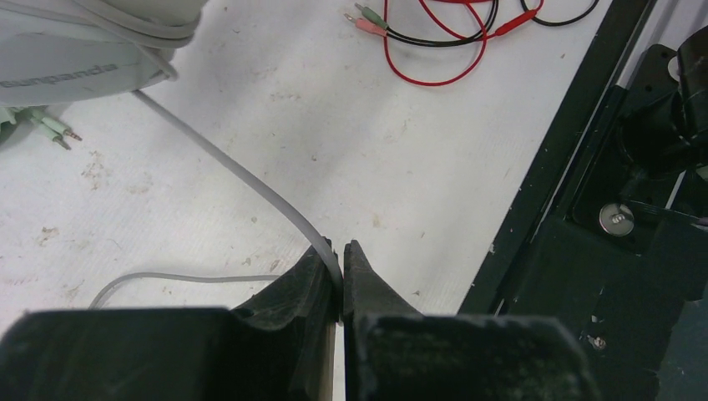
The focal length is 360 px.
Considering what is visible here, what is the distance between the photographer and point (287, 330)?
5.5 cm

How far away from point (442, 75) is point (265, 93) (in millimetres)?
172

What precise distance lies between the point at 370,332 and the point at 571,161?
0.366 meters

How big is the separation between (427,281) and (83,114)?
1.186ft

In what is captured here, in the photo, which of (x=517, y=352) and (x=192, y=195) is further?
(x=192, y=195)

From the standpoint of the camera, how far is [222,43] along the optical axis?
0.358 meters

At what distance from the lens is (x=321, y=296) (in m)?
0.092

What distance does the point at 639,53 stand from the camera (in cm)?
35.2

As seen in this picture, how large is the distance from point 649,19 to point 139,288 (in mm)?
552

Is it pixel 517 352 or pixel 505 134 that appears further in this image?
pixel 505 134

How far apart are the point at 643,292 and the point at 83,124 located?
0.530 m

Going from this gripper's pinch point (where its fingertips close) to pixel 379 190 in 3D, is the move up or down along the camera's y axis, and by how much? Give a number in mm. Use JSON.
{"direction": "up", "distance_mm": 30}

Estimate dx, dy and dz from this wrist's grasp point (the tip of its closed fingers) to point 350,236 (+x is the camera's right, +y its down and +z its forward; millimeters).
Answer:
(4, 11, 171)

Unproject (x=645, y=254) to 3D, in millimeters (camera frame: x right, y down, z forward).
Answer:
(255, 43, 310)

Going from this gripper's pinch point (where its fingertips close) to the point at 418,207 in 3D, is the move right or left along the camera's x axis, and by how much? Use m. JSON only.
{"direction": "right", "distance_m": 0.065}

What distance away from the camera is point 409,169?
0.331 m

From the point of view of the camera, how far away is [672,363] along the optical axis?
294 millimetres

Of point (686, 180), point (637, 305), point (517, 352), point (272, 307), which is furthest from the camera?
point (686, 180)

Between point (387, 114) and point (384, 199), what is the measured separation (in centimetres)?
8.1

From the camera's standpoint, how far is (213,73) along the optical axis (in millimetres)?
352

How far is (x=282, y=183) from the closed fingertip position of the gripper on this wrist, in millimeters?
193

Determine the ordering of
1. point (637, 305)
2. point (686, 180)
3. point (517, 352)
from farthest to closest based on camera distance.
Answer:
point (686, 180), point (637, 305), point (517, 352)

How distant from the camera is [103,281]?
315mm

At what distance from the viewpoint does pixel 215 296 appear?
0.311 metres

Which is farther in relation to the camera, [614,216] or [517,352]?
[614,216]

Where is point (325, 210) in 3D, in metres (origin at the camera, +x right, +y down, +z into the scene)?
(-0.024, 0.005, 0.325)

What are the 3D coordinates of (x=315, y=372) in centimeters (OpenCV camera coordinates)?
(-0.8, 3.7, 8.0)
